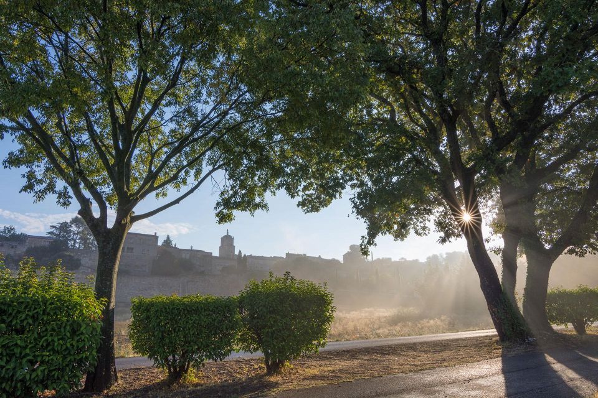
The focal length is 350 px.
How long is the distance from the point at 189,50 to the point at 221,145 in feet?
9.50

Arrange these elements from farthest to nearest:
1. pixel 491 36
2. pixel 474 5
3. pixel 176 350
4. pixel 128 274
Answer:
1. pixel 128 274
2. pixel 474 5
3. pixel 491 36
4. pixel 176 350

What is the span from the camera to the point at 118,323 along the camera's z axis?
98.4ft

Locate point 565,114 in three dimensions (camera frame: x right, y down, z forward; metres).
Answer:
(9.26, -2.93, 12.27)

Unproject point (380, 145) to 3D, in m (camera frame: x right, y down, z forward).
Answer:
(2.73, -1.81, 11.88)

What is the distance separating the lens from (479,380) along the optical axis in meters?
6.99

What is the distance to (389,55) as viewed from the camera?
37.7ft

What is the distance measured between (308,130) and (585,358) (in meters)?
9.74

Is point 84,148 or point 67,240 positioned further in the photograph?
point 67,240

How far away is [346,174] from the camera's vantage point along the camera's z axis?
12.8 meters

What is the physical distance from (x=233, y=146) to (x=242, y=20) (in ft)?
11.0

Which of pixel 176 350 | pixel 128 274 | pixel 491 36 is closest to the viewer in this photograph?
pixel 176 350

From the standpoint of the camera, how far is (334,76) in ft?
27.5

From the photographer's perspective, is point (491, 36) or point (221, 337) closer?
point (221, 337)

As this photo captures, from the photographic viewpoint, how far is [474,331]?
21.8 m

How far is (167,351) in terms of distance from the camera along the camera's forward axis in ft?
22.8

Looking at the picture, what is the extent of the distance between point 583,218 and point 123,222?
16.1 meters

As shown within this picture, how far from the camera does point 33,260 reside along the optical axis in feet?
21.2

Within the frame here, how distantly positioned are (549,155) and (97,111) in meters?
17.5

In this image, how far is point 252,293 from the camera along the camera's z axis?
26.3ft

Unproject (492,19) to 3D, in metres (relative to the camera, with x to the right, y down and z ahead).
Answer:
(6.18, -5.74, 11.31)

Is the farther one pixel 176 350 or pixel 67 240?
pixel 67 240

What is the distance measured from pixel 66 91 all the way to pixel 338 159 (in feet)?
26.9
